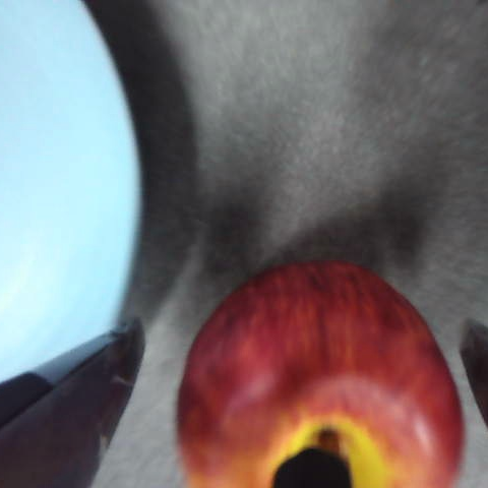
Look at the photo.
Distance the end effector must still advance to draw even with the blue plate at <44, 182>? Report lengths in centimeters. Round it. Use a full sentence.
The along-axis distance from the fingertips to the blue plate at <44, 182> works out to 3 cm.
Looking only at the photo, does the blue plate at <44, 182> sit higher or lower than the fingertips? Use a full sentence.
The blue plate at <44, 182> is higher in the photo.
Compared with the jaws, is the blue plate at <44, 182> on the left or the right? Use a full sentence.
To bring the tool in line with the blue plate at <44, 182>, nudge it left.
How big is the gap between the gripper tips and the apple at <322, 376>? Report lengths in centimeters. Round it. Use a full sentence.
The Euclidean distance from the gripper fingertips to the apple at <322, 376> is 4 cm.
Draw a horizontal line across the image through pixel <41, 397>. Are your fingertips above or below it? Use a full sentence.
The fingertips appear above pixel <41, 397> in the image.
